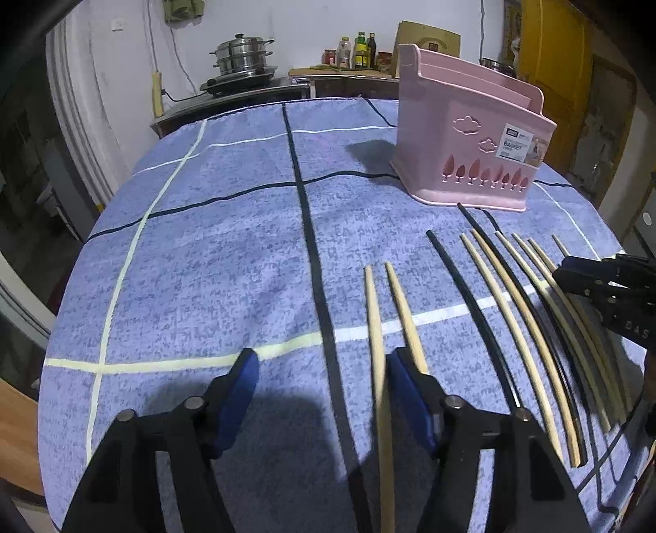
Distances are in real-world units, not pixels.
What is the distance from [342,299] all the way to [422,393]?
0.074 metres

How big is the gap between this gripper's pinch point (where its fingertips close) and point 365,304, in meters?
0.035

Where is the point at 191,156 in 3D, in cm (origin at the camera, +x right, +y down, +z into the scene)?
(-19.2, -18.6, 28.9)

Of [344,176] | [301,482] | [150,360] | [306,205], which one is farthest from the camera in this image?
[344,176]

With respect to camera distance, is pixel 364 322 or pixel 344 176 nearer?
pixel 364 322

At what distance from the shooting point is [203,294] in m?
0.145

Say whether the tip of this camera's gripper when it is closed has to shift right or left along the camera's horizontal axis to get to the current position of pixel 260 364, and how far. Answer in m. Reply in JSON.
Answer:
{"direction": "left", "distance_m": 0.032}

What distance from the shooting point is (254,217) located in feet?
0.609

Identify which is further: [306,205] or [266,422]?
[306,205]

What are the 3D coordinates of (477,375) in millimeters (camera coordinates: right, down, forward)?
(81, 47, 111)

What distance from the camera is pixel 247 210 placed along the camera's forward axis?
0.631 ft

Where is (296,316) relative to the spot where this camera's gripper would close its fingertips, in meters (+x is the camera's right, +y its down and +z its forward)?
(-0.015, -0.019, 0.005)

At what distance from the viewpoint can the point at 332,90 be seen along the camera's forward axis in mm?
1055

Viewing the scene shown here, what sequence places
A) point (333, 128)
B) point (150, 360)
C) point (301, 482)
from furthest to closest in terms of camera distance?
point (333, 128)
point (150, 360)
point (301, 482)

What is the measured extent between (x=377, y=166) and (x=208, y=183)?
17.8 cm

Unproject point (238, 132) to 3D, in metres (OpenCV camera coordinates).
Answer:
(-0.136, -0.243, 0.326)

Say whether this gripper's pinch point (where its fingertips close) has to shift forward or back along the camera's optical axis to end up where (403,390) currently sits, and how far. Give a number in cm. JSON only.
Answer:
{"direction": "back", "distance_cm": 3.7}

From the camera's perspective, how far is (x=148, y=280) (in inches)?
6.11

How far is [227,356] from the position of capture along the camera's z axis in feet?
0.400

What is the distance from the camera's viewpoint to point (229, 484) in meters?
0.083

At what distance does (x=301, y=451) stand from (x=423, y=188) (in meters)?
0.213

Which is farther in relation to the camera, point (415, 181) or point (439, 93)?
point (415, 181)

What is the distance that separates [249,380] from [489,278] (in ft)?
0.522

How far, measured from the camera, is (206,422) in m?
0.064

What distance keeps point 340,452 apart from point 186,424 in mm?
67

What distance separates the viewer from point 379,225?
17.7 centimetres

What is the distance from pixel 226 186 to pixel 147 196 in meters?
0.117
